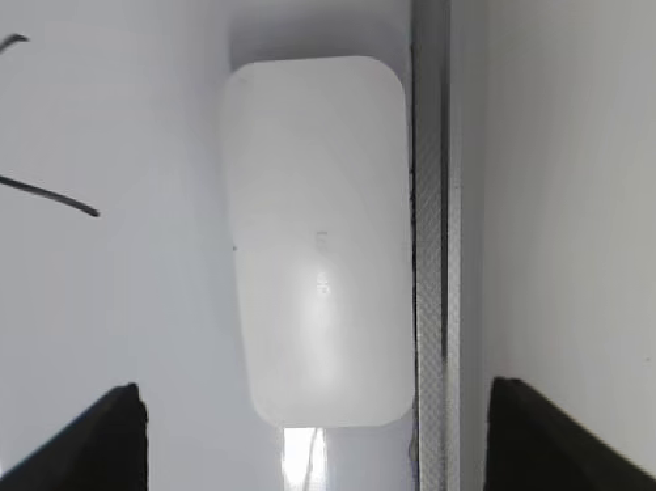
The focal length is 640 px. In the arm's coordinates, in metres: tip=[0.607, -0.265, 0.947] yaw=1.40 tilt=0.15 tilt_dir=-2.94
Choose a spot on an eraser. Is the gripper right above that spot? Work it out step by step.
Eraser: at (320, 242)
Where the gripper would land: (324, 271)
Gap right in the image: about -0.002 m
Gap up in the image: about 0.010 m
Image right, in the arm's axes = (cos(yaw), sin(yaw)) = (cos(1.40), sin(1.40)) = (0.170, 0.985)
Image up, in the arm's axes = (-sin(yaw), cos(yaw)) = (-0.985, 0.170)
Move = gap right * image right + gap up * image up = -0.002 * (0.170, 0.985) + 0.010 * (-0.985, 0.170) = (-0.010, 0.000) m
New position = tip + move = (0.607, -0.265) + (-0.010, 0.000) = (0.597, -0.265) m
Length of the move = sqrt((-0.010)^2 + 0.000^2) = 0.010 m
Lined up (within 0.02 m)? 0.010 < 0.02, so yes
